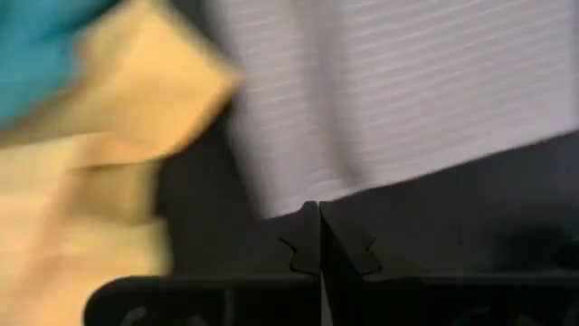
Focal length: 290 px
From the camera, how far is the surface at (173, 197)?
About 18.1 centimetres.
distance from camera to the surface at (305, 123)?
About 18.4 centimetres from the camera.
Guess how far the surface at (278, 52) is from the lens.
The camera is 17.3 centimetres from the surface at (278, 52).
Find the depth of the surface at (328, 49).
Roughly 17.7 centimetres from the viewpoint.
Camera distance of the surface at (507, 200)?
The camera is 22.1 centimetres from the surface at (507, 200).
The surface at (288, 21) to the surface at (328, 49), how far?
roughly 2.9 centimetres
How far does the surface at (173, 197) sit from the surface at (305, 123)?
Estimated: 9.4 centimetres.
